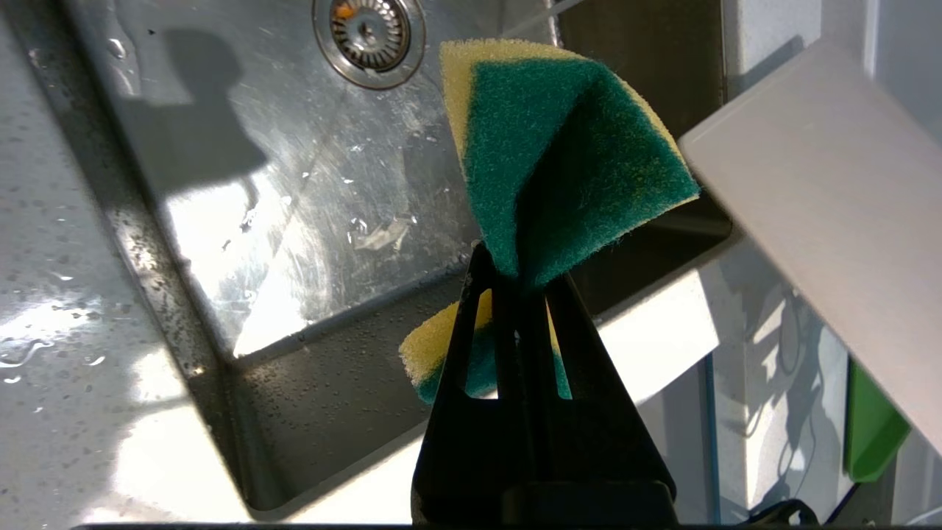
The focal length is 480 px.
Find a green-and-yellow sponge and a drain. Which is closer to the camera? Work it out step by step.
Green-and-yellow sponge: at (574, 166), depth ≈ 10.0 cm
Drain: at (368, 30), depth ≈ 47.1 cm
Compare the depths: 10.0 < 47.1
Closer: green-and-yellow sponge
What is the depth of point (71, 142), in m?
0.21
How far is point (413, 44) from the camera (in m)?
0.50
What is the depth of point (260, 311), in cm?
44.7
